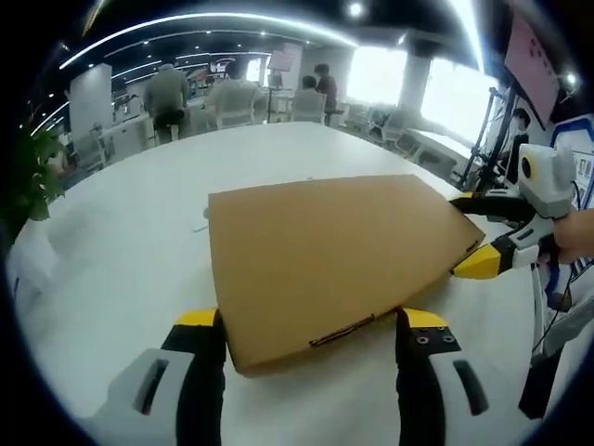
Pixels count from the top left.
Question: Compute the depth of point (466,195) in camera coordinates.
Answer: Point (466,195) sits about 20.5 cm away.

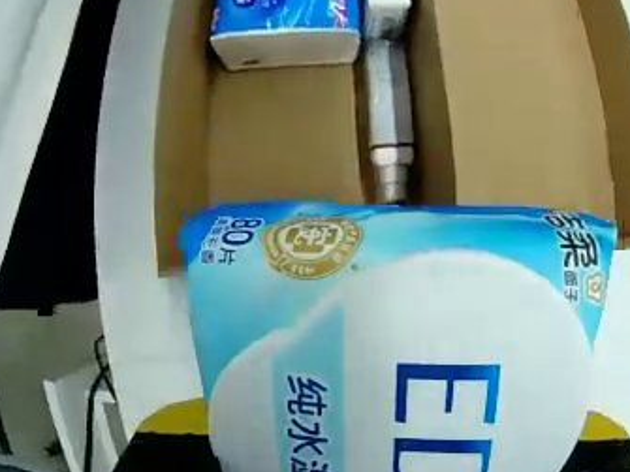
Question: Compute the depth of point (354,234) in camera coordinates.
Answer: Point (354,234) sits about 7.4 cm away.

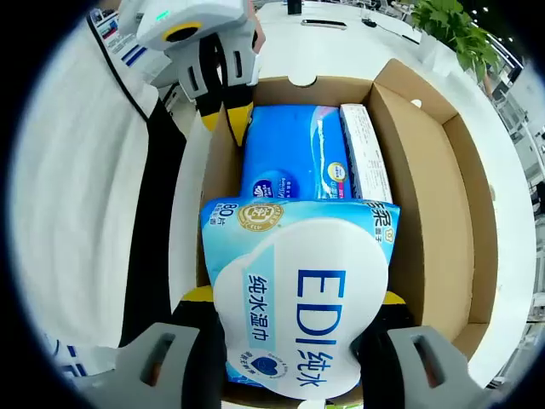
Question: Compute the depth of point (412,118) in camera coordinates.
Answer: Point (412,118) sits about 13.6 cm away.

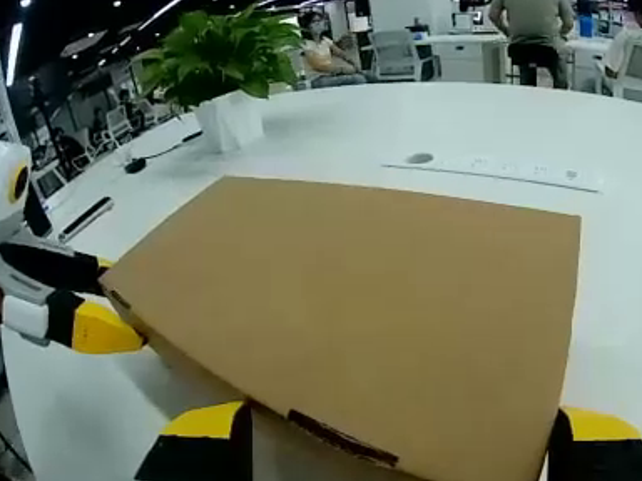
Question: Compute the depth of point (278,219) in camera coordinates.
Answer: Point (278,219) sits about 20.2 cm away.

